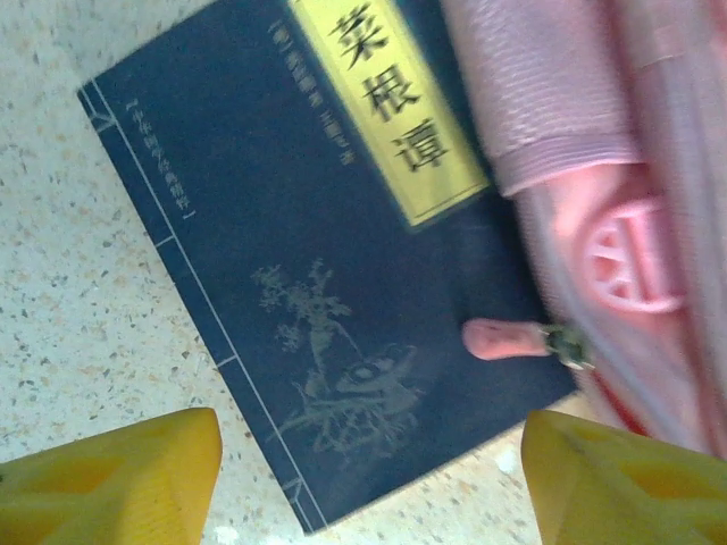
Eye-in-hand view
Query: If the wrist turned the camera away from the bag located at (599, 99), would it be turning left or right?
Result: left
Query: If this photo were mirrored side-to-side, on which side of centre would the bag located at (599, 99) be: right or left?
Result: left
